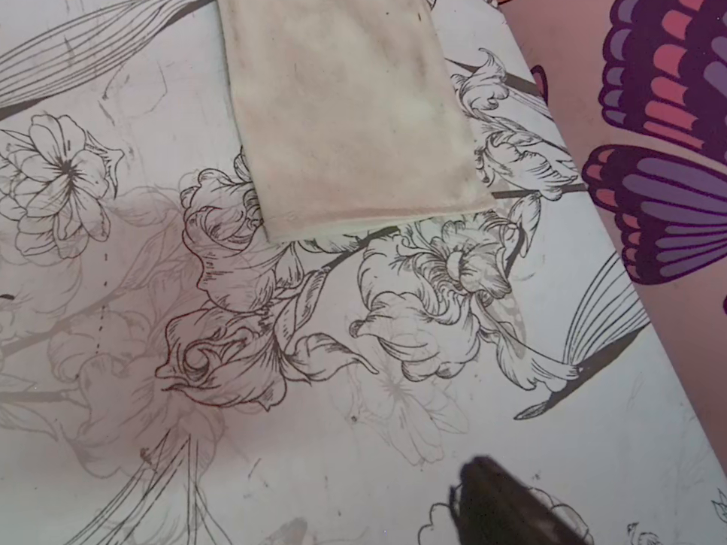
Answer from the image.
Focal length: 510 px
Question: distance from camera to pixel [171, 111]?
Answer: The depth is 224 millimeters.

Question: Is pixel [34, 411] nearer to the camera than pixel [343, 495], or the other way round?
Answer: That's pixel [34, 411].

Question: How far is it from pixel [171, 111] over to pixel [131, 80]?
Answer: It comes to 24 millimeters.

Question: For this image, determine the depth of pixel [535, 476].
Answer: I'd say 260 millimeters.

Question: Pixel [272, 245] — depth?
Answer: 230 millimeters from the camera.

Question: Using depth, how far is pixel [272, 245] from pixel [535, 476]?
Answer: Looks like 145 millimeters.

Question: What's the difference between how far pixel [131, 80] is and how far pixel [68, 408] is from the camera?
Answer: Pixel [131, 80] sits 51 millimeters further back.

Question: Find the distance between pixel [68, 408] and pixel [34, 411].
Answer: That's roughly 11 millimeters.

